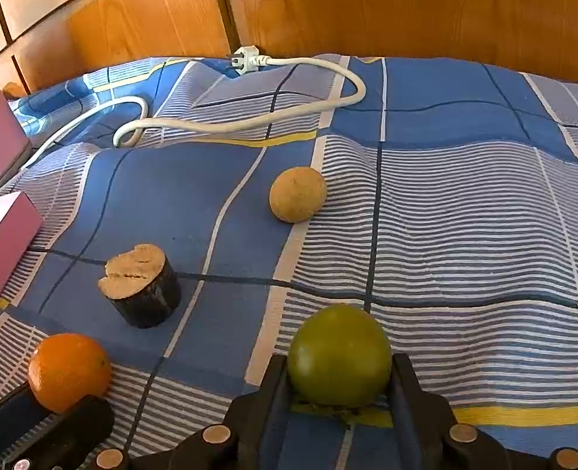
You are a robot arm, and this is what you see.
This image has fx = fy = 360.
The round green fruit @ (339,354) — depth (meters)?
0.097
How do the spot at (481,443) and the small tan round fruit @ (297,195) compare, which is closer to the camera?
spot at (481,443)
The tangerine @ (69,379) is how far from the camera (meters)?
0.114
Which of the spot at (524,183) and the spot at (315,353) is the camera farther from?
spot at (524,183)
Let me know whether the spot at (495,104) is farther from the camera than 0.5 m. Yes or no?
no
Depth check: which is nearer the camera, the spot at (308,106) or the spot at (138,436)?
spot at (138,436)
